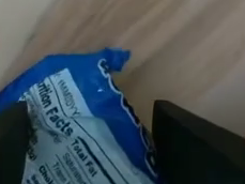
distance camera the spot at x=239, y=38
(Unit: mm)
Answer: The camera is 126 millimetres from the spot at x=239, y=38.
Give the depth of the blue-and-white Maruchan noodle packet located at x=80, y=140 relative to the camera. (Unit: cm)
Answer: I'd estimate 9.6 centimetres.
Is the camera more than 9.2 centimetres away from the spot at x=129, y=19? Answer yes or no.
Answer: yes
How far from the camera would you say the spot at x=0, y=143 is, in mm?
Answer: Approximately 74 millimetres.
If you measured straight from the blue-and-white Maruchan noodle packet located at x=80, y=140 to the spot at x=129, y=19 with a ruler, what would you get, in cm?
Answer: My estimate is 5.1 centimetres.
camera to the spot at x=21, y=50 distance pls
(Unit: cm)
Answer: Close to 12.6 centimetres.
